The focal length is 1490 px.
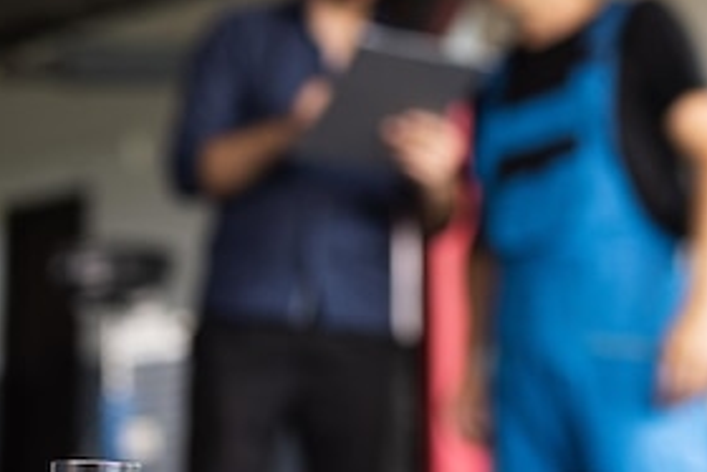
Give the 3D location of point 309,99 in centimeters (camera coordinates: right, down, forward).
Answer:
(-6, -19, 209)

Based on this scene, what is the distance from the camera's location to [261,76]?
2144 millimetres

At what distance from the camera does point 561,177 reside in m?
1.77

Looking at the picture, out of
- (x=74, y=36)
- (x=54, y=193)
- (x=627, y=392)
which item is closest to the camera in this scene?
(x=627, y=392)

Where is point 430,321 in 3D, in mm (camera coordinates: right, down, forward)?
(165, 187, 3262)

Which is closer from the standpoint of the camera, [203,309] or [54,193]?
[203,309]

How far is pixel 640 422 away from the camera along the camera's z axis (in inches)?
65.0

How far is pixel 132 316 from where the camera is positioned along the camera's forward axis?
216 inches

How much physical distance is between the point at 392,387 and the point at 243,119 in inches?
17.6

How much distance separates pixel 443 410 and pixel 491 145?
1.53 meters

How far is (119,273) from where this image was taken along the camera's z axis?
4.65 m

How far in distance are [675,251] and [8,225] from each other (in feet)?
16.3

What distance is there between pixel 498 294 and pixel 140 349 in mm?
3727

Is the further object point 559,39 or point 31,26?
point 31,26

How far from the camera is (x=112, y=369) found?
5.35m

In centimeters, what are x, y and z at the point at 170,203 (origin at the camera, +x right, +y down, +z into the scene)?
(-66, -12, 533)

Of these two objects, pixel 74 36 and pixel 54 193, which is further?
pixel 54 193

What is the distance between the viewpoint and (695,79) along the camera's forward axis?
178 cm

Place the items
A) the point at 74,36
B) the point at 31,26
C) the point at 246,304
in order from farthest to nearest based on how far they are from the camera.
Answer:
the point at 74,36
the point at 31,26
the point at 246,304

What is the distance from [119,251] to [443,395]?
5.37ft

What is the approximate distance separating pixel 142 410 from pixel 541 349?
12.5 feet

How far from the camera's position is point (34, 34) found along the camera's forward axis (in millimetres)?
4201

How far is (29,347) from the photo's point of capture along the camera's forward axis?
20.6ft
